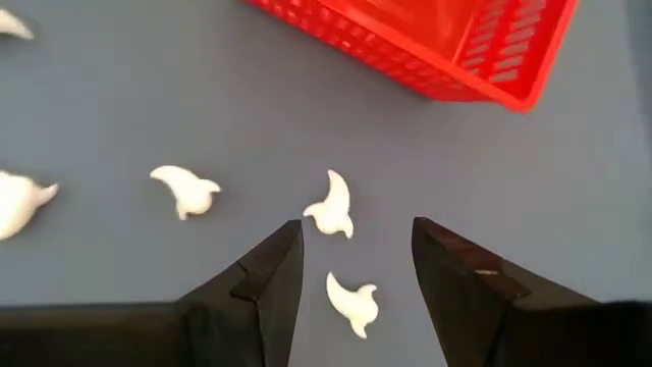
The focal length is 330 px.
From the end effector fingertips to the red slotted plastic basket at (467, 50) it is fourteen centimetres.
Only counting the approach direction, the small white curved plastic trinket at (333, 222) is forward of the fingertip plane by six centimetres.
